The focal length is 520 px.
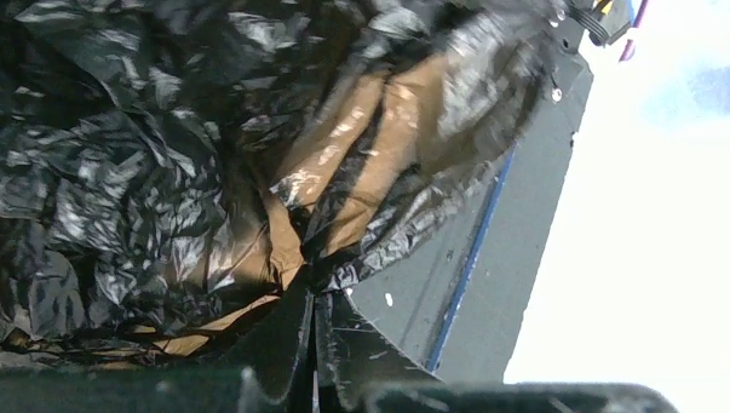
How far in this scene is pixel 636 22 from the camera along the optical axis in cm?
46.2

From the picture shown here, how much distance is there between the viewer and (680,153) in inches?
19.70

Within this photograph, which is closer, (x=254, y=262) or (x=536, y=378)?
(x=254, y=262)

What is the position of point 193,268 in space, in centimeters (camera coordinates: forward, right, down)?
(12.8, -4.4, 1.6)

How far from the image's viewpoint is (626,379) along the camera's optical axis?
38.2 centimetres

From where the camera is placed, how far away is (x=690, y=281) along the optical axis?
479mm

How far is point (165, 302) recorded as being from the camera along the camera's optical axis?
0.13 m

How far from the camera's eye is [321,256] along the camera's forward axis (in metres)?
0.12

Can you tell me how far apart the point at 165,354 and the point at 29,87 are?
0.07 meters

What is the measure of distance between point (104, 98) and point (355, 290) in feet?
0.46

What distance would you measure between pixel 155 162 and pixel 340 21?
0.189ft

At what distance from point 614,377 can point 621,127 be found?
0.19 metres

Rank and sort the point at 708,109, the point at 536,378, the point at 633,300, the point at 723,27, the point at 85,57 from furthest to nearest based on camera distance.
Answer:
the point at 723,27
the point at 708,109
the point at 633,300
the point at 536,378
the point at 85,57

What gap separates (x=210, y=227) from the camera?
0.13m

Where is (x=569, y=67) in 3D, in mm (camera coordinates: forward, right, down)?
(373, 139, -95)

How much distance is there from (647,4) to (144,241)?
0.51m

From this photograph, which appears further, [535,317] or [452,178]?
[535,317]

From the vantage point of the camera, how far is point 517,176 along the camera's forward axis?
1.057 feet

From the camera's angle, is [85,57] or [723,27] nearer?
[85,57]

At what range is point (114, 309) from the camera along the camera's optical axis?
130mm

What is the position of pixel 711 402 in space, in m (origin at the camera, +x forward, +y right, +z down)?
(0.476, 0.298, 0.170)

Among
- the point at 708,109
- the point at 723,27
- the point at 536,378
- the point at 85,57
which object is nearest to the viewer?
the point at 85,57

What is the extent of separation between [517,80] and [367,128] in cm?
3.9
